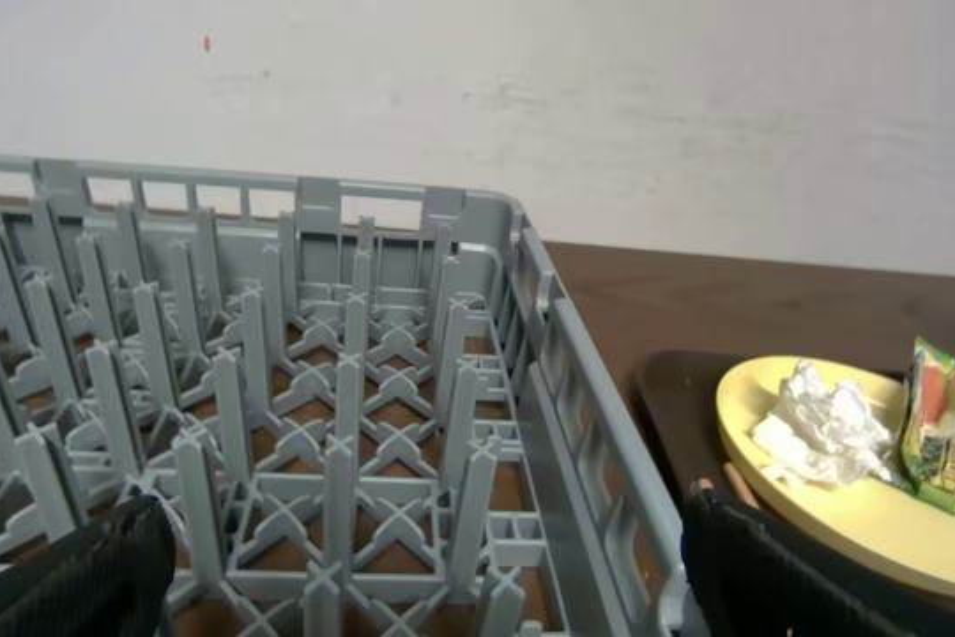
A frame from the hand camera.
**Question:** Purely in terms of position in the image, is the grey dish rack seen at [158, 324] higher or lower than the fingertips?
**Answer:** higher

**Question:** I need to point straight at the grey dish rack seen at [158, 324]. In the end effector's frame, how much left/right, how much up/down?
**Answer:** left by 14 cm and down by 6 cm

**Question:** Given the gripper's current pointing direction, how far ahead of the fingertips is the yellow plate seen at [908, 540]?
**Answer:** 15 cm

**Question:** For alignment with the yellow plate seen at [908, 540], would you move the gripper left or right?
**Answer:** right

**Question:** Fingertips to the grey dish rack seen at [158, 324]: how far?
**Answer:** 25 cm

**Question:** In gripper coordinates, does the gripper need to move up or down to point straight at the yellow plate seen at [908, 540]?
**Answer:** down

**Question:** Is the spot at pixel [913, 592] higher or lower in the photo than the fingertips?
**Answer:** lower

